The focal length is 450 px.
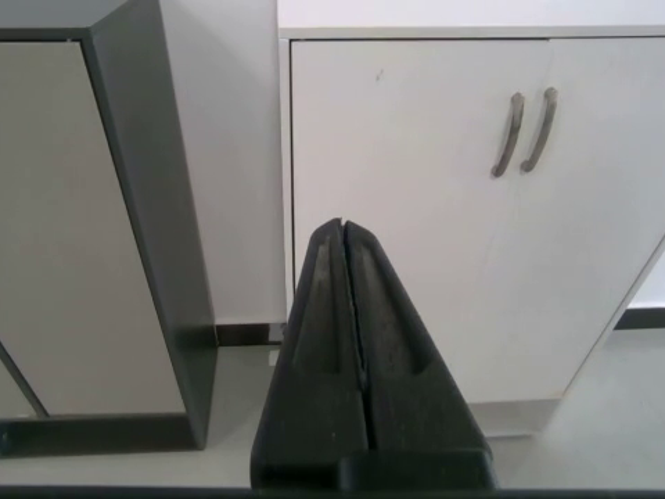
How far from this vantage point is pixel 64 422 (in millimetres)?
819

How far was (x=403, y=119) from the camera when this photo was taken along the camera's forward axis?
473 mm

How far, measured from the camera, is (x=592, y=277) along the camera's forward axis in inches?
25.47

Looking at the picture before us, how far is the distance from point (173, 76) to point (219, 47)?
0.276ft

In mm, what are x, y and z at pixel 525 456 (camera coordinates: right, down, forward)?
(370, 399, 882)

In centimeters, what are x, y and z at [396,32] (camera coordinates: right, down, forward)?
(5.8, -19.9, 42.1)

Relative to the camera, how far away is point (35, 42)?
1.265 feet

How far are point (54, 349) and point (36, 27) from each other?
17.43 inches

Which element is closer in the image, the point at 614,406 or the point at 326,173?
the point at 326,173

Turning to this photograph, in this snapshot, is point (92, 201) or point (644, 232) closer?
point (92, 201)

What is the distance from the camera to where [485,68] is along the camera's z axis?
45.1cm

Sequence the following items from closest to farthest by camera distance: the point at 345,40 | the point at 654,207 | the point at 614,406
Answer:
the point at 345,40 → the point at 654,207 → the point at 614,406

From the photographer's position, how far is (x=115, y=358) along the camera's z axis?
651mm

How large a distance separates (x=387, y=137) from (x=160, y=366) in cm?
47.8

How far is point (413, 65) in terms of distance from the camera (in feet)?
1.447

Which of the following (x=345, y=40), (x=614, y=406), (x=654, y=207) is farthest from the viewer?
(x=614, y=406)

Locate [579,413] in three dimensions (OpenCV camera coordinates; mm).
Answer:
(508, 339, 952)

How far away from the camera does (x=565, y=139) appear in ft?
1.672

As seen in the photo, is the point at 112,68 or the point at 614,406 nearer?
the point at 112,68

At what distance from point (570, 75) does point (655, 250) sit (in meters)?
0.305

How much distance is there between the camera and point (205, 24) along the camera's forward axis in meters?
0.635

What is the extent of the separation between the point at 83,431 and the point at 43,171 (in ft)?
1.877

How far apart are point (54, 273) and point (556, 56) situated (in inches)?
24.07
